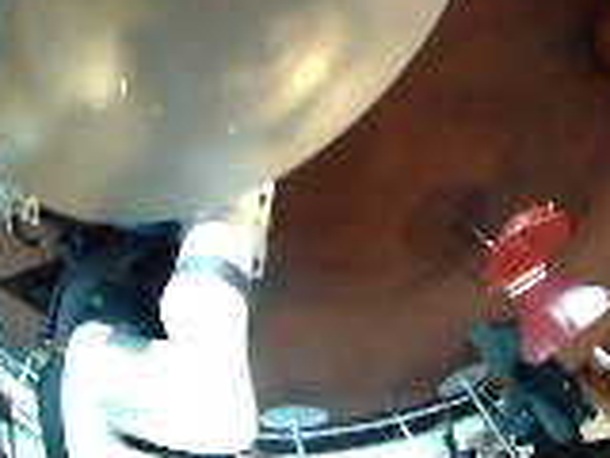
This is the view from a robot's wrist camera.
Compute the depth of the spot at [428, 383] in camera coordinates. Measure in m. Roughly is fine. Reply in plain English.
Roughly 2.6 m from the viewpoint.
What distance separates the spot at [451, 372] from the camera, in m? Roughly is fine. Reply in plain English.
That's 2.5 m.
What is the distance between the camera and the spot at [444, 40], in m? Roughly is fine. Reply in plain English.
Maybe 0.9 m.
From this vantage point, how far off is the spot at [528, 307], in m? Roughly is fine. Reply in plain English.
1.0 m from the camera.
